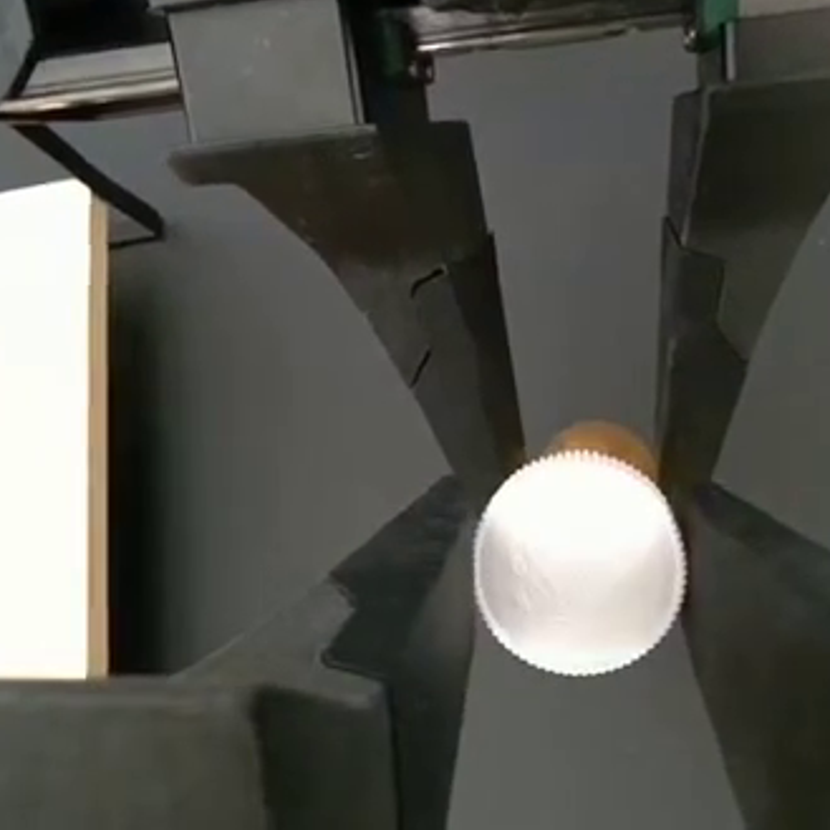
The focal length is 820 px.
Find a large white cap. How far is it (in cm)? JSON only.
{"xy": [576, 551], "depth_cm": 10.2}
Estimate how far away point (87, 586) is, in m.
0.28
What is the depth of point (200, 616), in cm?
31.7
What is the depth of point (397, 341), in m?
0.12
